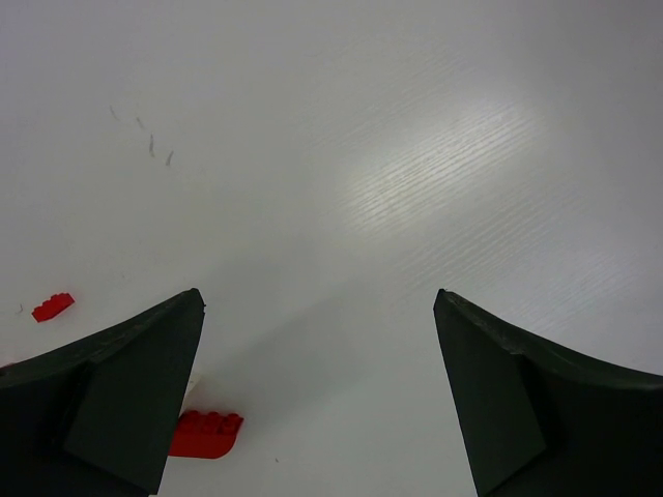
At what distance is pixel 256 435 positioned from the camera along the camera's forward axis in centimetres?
33.0

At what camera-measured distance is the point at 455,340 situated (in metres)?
0.125

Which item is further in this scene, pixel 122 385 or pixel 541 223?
pixel 541 223

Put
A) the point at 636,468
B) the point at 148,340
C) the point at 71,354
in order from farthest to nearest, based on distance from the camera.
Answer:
the point at 148,340, the point at 71,354, the point at 636,468

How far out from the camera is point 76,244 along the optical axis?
1.055 feet

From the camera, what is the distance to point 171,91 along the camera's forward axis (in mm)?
320

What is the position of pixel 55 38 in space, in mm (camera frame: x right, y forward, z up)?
(-220, 316, 165)

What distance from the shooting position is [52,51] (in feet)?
1.037

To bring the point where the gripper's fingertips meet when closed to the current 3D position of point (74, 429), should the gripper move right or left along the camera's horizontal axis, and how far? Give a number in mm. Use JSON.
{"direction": "left", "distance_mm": 43}

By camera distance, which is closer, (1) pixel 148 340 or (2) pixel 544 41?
(1) pixel 148 340

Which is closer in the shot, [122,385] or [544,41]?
[122,385]

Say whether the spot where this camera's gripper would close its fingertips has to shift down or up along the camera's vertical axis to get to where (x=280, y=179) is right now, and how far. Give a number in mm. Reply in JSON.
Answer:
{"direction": "up", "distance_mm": 74}

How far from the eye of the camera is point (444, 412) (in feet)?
1.094

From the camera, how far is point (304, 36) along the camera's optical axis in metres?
0.321

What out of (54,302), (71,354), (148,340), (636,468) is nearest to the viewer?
(636,468)

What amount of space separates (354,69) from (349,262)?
0.506 ft

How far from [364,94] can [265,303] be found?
186mm

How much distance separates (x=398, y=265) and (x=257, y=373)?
0.144 metres

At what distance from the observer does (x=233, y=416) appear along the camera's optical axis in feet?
1.063

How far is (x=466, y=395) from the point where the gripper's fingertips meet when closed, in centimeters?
6.0

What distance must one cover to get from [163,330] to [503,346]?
9.1 cm

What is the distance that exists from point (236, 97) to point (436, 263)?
0.683 feet

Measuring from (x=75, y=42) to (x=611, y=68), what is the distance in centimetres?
43.2

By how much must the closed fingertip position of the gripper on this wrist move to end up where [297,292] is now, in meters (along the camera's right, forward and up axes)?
(-0.024, 0.179, -0.017)

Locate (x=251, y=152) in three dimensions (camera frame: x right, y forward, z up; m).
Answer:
(-0.067, 0.323, 0.077)

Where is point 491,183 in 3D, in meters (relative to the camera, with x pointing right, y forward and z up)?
(0.127, 0.329, 0.053)

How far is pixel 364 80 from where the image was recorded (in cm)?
32.4
